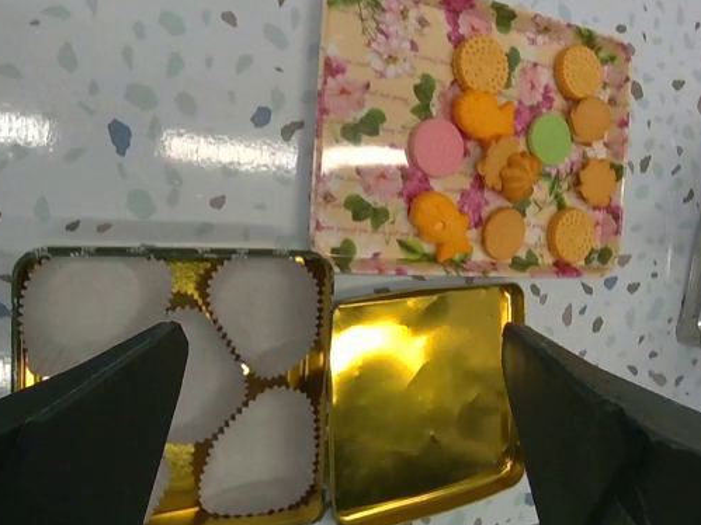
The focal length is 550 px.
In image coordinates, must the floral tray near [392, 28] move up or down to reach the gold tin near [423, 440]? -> down
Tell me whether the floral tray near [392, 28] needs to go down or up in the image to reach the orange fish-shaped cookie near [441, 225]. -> down
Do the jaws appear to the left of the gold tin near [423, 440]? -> yep
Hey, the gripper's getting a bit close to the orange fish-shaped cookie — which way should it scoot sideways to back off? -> left
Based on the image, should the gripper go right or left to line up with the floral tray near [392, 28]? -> right
